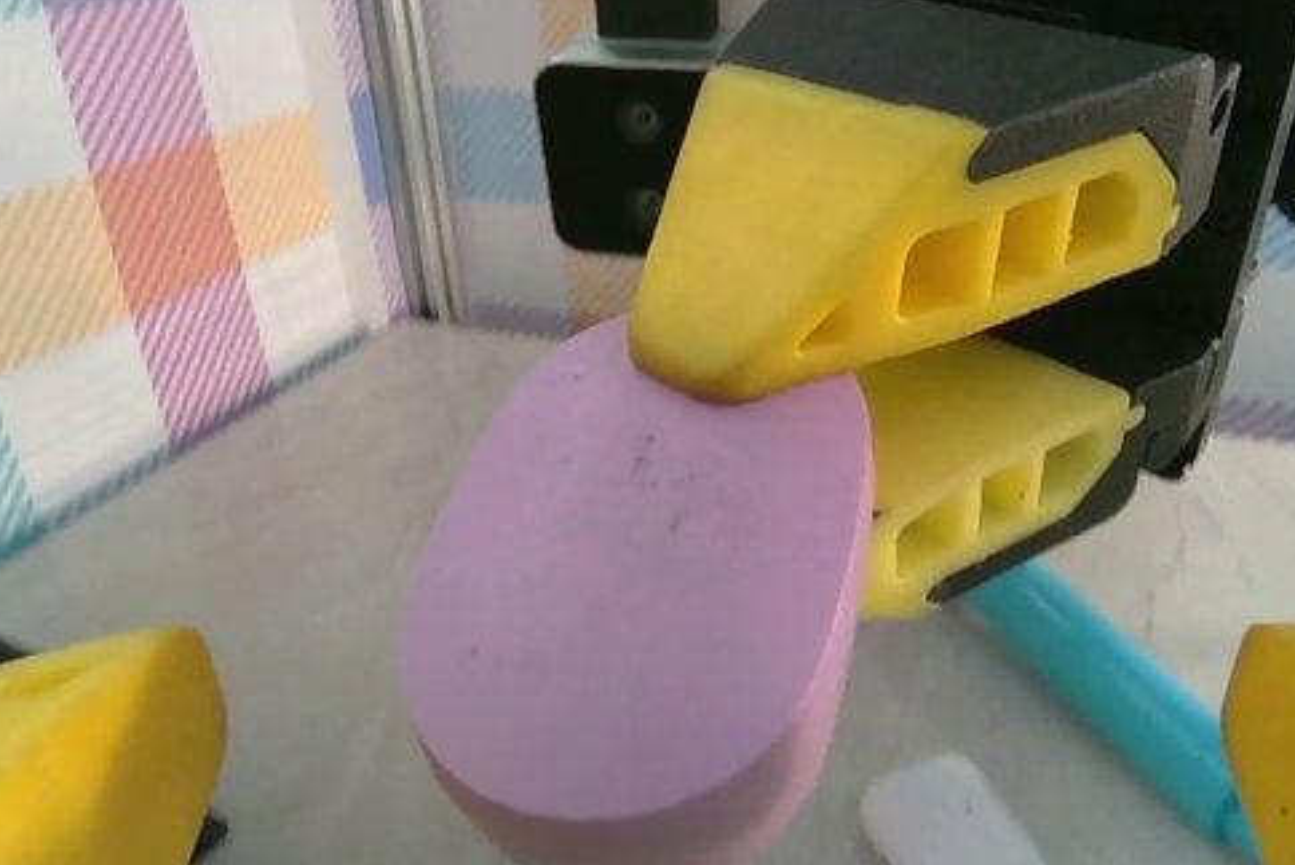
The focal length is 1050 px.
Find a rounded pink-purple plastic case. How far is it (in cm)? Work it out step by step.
Position in the image: (635, 598)
Opposite edges: (422, 559), (847, 669)
Span in pixels = √((847 - 422)² + (669 - 559)²) = 439 px
Real span ≈ 3.9 cm
Depth = focal length · real span / span in pixels = 1050 · 3.9 / 439 = 9.3 cm
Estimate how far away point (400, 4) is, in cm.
76.6
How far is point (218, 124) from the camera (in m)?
0.666
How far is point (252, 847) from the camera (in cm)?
36.0
